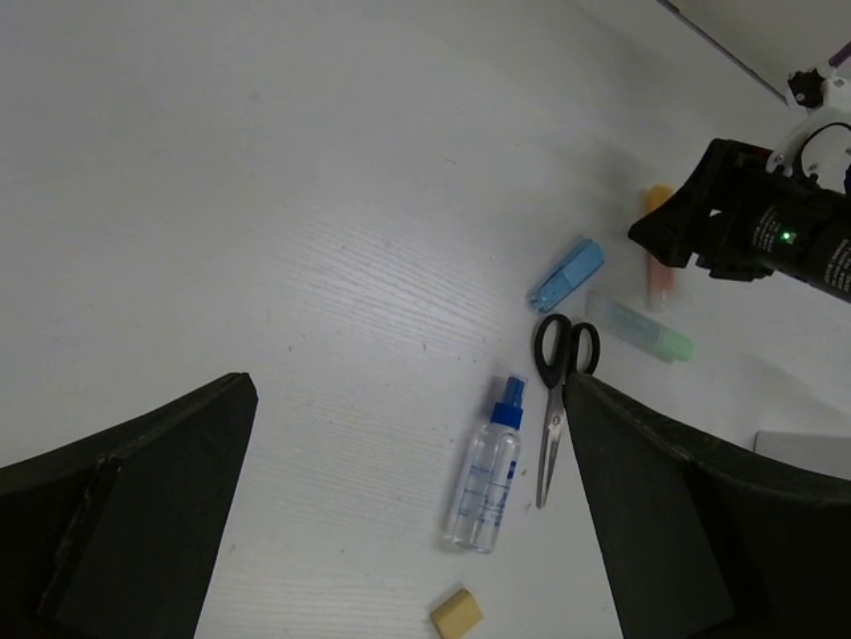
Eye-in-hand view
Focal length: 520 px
Question: what's the real distance the blue-capped bottle at <476, 509> to the black-handled scissors at <553, 369>
(Unit: mm)
Answer: Roughly 129 millimetres

Question: Does the blue-capped bottle at <476, 509> measure wider than 60 millimetres across? Yes or no?
Answer: No

Question: Looking at this picture, how long is the blue-capped bottle at <476, 509> in mm?
Answer: Roughly 127 millimetres

